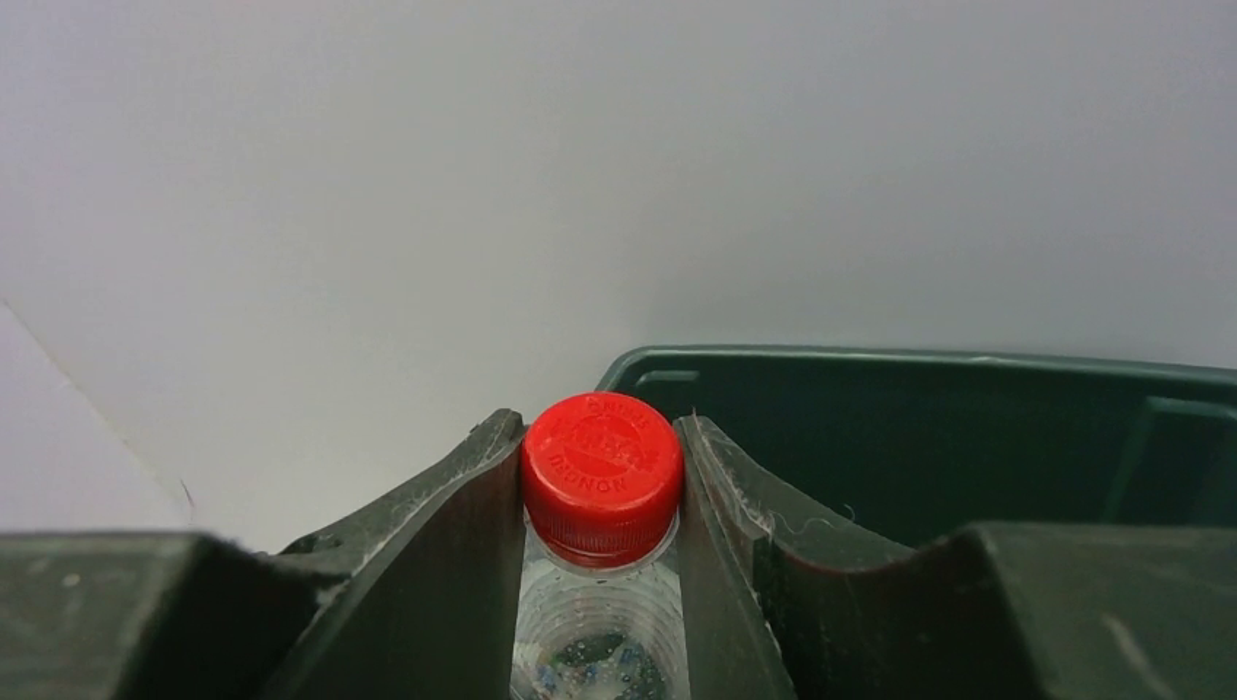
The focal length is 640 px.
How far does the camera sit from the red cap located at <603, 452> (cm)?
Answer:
11.7 centimeters
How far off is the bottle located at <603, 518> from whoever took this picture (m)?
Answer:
0.110 meters
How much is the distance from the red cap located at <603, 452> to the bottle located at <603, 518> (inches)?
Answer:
0.5 inches
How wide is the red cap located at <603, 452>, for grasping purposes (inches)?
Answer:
1.1 inches
